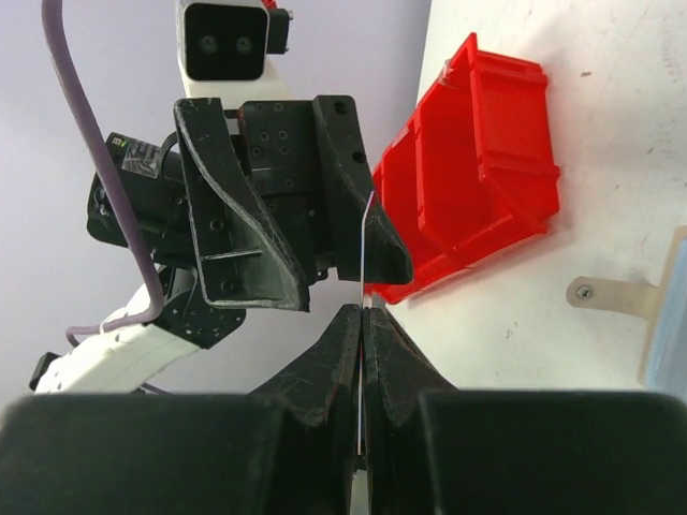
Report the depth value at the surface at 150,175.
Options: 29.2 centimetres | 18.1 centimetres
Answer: 29.2 centimetres
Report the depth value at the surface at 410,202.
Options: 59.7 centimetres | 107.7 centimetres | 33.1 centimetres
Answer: 59.7 centimetres
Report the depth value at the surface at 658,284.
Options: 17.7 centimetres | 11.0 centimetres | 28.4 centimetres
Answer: 28.4 centimetres
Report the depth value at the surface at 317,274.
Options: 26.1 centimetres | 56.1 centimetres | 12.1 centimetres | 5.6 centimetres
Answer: 26.1 centimetres
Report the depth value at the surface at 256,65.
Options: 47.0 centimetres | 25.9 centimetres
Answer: 25.9 centimetres
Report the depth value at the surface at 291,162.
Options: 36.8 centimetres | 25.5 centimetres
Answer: 25.5 centimetres
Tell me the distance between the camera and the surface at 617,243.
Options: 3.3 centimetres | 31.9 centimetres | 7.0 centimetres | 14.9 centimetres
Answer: 31.9 centimetres
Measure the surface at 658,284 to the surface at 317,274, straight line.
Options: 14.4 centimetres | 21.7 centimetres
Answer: 21.7 centimetres
